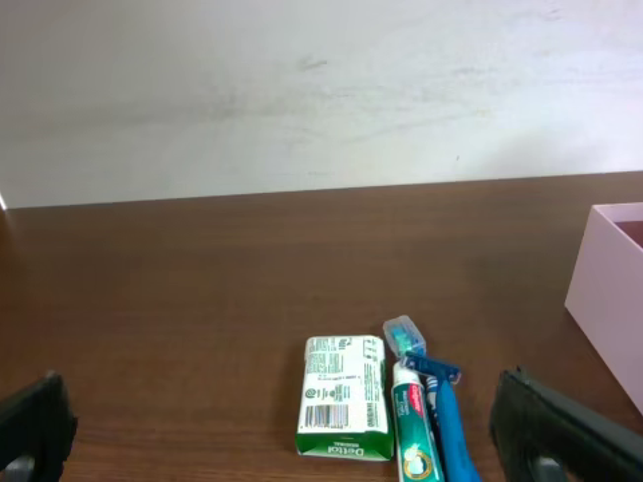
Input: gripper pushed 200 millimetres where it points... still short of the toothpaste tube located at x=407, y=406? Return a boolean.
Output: False
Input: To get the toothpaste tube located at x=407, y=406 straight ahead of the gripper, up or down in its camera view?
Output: down
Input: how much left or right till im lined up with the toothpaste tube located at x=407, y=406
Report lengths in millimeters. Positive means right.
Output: 77
